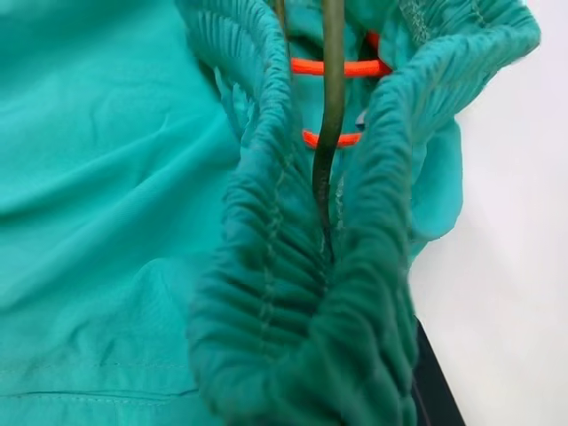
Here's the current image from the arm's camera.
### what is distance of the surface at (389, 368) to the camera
Estimated at 6.2 centimeters.

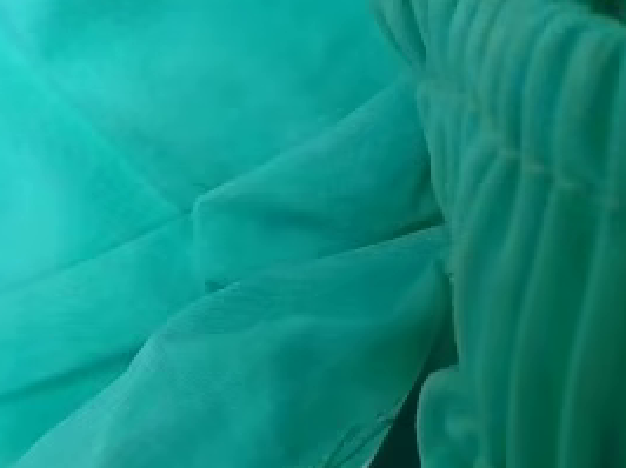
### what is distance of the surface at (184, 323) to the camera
Estimated at 9.8 centimeters.

